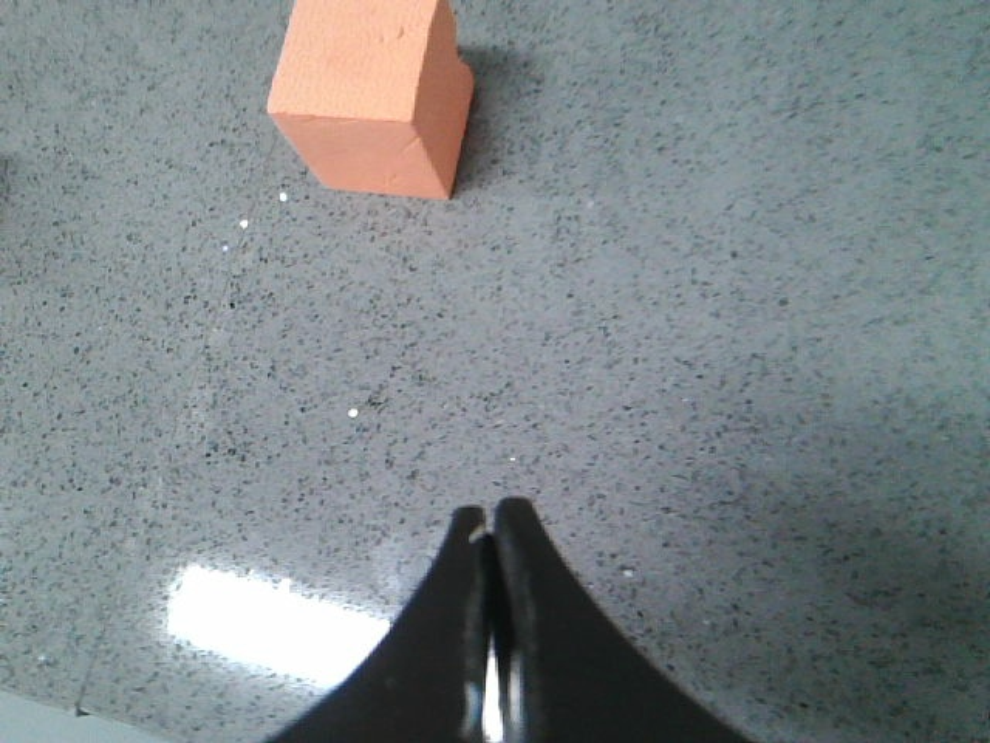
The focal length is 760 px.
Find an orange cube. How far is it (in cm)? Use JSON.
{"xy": [373, 85], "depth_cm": 28.7}
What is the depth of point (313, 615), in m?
0.299
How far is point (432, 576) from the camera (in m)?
0.090
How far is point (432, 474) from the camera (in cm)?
30.6
